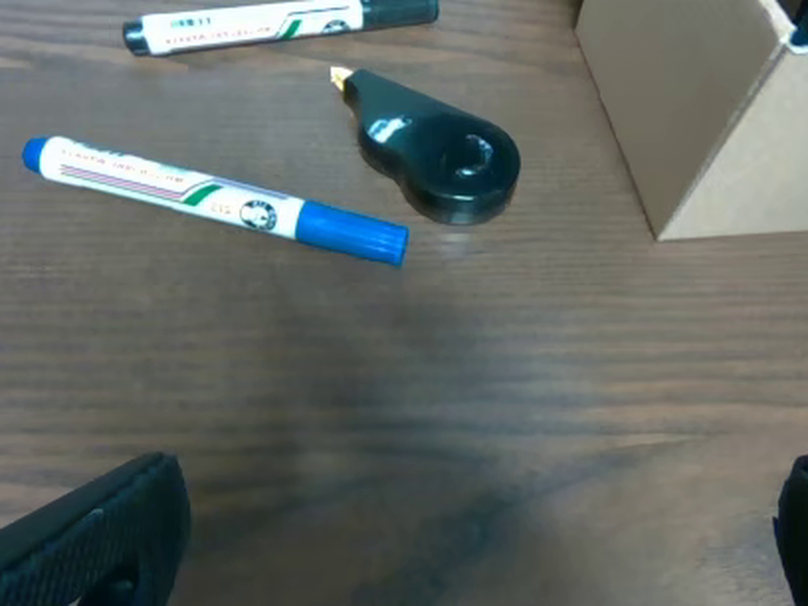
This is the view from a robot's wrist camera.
To drag a selection box from the center of the blue marker near (193, 193) to the center of the smooth white cylindrical whiteboard marker near (163, 34) in top-origin pixel coordinates, would the y displacement be negative or positive? negative
If an object sitting exactly at the photo's centre swapped places with the blue marker near (193, 193), which way would that object move, left or right? left
